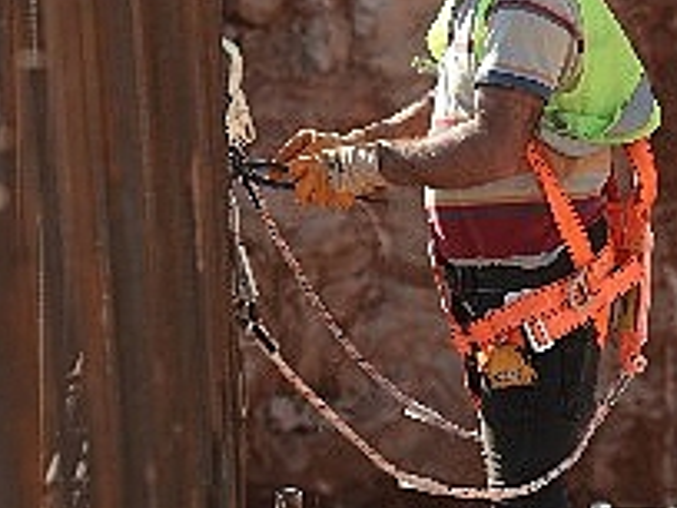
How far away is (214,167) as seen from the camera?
7.38m

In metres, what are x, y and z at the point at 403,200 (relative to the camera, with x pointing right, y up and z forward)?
(0.19, 0.15, 15.97)

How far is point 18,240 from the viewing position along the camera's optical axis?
12.7 feet

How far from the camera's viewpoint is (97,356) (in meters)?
4.80

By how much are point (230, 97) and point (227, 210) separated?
1248 millimetres

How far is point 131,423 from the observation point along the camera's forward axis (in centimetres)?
482

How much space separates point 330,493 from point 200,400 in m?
9.89

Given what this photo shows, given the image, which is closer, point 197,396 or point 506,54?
point 197,396

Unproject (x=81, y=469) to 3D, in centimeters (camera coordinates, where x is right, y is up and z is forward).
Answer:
(-28, -23, 600)

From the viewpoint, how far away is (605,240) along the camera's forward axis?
8530 mm

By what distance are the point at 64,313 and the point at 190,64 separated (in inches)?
89.0

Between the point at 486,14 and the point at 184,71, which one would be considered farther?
the point at 486,14

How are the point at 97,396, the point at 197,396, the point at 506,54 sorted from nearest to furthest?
the point at 97,396, the point at 197,396, the point at 506,54

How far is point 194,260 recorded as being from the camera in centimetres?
651

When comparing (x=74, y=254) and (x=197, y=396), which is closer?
(x=74, y=254)

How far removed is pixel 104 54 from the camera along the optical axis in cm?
543

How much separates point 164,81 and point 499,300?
199cm

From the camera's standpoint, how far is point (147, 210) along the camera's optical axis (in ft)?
18.4

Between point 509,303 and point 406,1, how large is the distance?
24.8 ft

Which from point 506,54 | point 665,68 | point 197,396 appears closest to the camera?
point 197,396

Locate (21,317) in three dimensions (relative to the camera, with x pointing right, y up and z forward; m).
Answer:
(-0.21, -0.04, 3.66)

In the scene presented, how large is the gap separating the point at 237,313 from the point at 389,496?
7506mm

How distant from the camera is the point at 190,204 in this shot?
252 inches
